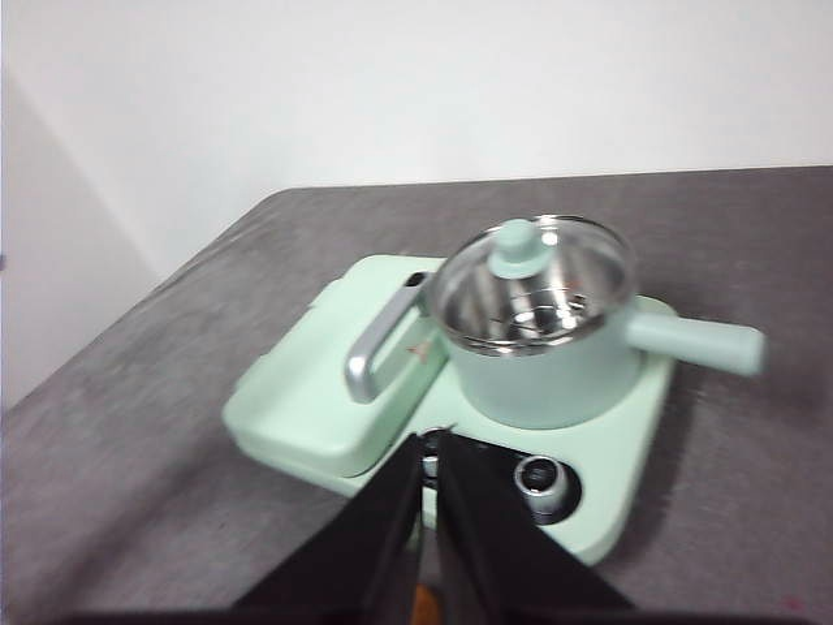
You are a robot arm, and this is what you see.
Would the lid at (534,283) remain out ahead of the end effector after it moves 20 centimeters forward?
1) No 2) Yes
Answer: 2
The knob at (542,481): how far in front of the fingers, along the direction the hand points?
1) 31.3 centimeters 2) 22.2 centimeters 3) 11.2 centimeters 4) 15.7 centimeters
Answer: 2
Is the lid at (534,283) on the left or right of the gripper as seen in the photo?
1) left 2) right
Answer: 2
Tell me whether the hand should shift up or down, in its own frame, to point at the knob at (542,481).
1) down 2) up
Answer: 1
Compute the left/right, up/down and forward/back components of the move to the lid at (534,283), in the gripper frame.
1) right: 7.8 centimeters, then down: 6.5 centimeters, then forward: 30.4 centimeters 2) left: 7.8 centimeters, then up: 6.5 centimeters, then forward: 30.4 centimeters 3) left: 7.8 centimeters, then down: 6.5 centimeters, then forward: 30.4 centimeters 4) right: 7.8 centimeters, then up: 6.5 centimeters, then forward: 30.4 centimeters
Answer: 1
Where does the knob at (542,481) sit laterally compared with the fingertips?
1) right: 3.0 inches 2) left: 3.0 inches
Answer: 1
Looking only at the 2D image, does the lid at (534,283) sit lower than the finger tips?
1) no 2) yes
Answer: 1
